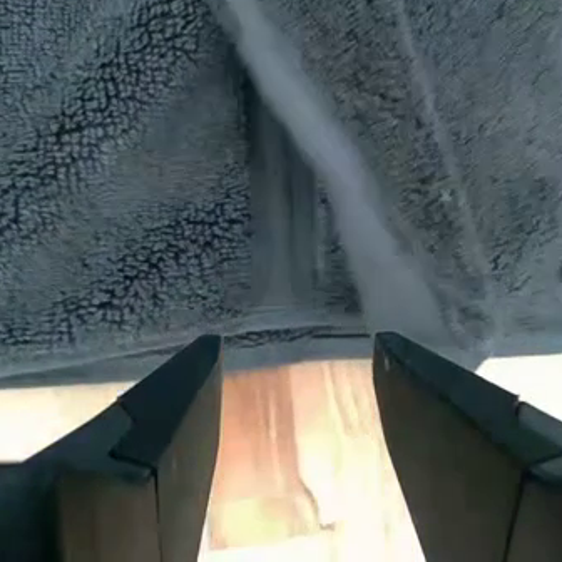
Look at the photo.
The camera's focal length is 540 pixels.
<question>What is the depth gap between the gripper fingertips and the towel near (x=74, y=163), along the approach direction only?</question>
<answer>5.6 cm</answer>
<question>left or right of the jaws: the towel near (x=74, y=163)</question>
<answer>left</answer>
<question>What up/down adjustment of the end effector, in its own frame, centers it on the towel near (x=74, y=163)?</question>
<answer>3.1 cm up</answer>
